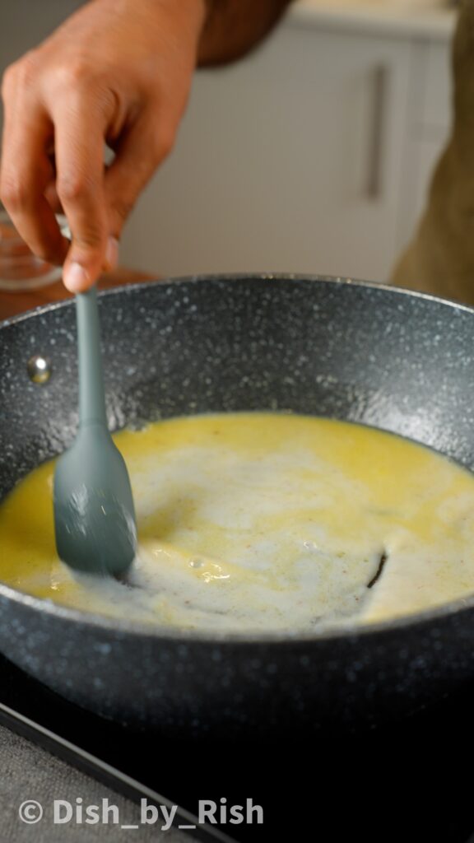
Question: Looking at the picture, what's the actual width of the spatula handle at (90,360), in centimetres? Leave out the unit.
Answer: 1.1

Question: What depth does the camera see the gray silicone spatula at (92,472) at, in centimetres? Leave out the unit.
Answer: 73.7

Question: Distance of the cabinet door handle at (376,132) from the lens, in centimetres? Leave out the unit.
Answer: 171.6

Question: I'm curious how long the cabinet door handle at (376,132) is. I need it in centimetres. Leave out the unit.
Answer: 15.6

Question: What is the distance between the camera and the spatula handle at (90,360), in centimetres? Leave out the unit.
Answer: 75.0

